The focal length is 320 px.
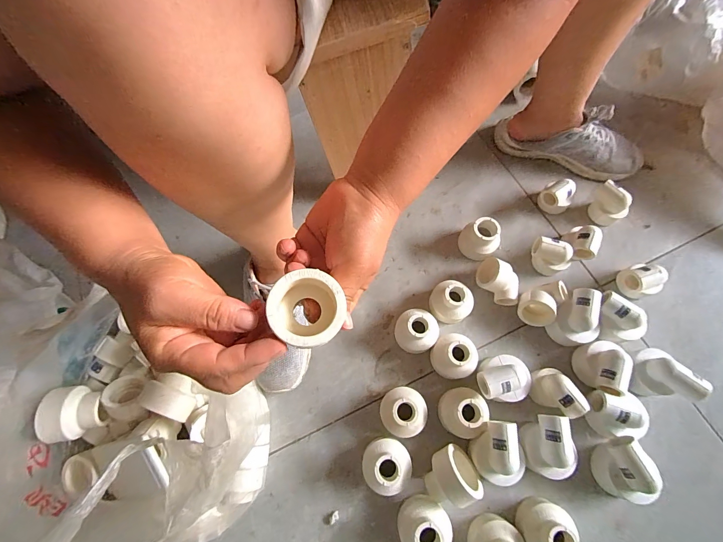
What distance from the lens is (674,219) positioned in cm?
57.0

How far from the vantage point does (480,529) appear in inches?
15.48

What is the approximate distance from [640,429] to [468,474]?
0.781ft

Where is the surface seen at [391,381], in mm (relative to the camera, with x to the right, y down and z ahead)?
(46, 167, 482)

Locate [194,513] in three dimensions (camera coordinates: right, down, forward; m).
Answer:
(-0.142, 0.206, 0.271)

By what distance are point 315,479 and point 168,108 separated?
1.514ft

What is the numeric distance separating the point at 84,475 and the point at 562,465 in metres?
0.602

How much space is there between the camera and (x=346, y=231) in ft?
0.763

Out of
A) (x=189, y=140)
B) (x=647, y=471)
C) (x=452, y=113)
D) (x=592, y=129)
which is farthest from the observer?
(x=592, y=129)

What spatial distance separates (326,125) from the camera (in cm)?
46.2

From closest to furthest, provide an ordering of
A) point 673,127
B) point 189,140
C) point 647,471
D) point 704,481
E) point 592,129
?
point 189,140 → point 647,471 → point 704,481 → point 592,129 → point 673,127

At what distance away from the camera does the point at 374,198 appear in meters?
0.238

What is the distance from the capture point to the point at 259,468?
1.354ft

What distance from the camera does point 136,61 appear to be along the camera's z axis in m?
0.144

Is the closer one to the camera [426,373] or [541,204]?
[426,373]

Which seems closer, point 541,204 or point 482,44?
point 482,44

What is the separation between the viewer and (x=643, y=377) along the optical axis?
1.483 feet

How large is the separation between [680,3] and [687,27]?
46mm

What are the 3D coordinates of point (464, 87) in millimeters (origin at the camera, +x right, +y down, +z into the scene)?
(71, -126, 220)

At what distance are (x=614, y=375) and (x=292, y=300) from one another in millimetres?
446

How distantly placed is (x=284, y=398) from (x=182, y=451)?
0.621 feet

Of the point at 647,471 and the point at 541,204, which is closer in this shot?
the point at 647,471

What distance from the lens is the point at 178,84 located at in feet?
0.520
